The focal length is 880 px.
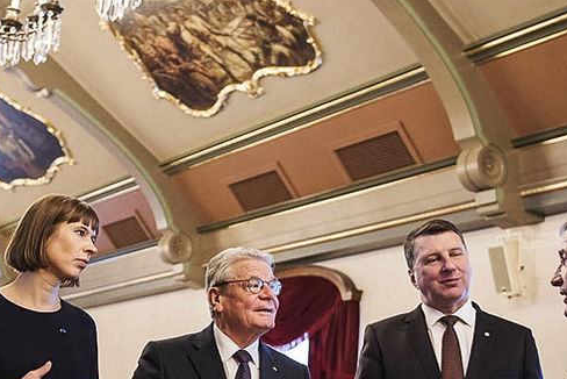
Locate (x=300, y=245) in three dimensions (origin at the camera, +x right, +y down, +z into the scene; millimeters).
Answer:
(175, 598, 9363)

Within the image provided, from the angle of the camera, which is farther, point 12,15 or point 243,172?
point 243,172

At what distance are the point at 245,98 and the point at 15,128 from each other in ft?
12.5

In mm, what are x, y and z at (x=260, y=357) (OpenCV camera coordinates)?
(-76, 564, 2939)

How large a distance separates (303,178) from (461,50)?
8.35 ft

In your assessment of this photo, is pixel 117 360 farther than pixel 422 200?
Yes

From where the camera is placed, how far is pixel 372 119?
8.24 metres

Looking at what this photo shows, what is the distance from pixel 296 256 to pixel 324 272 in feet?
1.61

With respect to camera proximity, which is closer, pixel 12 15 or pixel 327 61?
pixel 12 15

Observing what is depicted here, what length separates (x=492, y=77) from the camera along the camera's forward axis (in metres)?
7.36

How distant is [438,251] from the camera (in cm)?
305

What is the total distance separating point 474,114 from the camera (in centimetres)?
721

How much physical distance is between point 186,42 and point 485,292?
12.0 feet

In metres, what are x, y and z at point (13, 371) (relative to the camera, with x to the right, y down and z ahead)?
(-0.76, 0.51, 2.41)

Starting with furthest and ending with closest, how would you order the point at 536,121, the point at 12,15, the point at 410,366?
1. the point at 536,121
2. the point at 12,15
3. the point at 410,366

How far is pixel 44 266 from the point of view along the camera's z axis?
260cm

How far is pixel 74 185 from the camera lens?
11.7 m

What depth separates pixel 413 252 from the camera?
10.3ft

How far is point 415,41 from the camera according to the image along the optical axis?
7060 millimetres

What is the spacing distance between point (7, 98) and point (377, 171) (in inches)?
194

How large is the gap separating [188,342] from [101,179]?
8.65 m

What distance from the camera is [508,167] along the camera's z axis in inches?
290

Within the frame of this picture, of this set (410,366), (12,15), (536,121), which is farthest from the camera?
(536,121)
